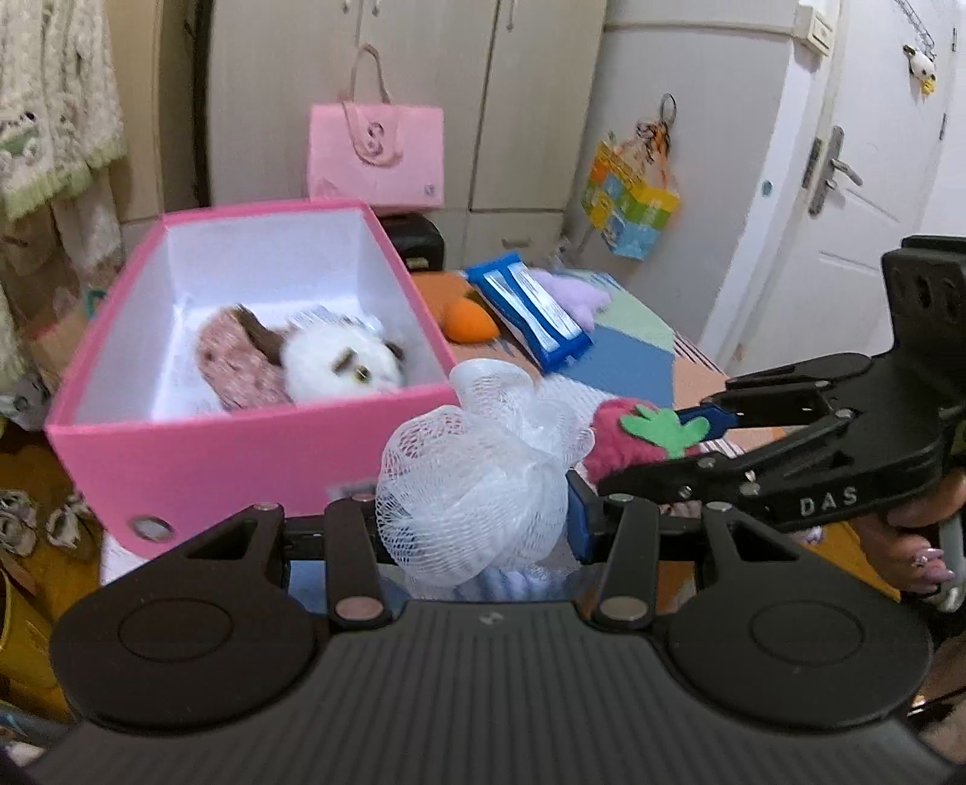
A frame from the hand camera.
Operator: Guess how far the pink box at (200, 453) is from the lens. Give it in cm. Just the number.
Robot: 16.3
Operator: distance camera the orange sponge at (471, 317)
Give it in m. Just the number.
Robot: 0.413
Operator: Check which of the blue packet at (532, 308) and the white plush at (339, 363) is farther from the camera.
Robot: blue packet
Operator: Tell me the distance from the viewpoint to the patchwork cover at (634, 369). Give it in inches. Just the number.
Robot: 17.3
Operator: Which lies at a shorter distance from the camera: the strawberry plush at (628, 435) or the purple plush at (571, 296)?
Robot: strawberry plush
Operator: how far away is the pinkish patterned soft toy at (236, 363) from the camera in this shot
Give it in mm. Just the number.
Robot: 294
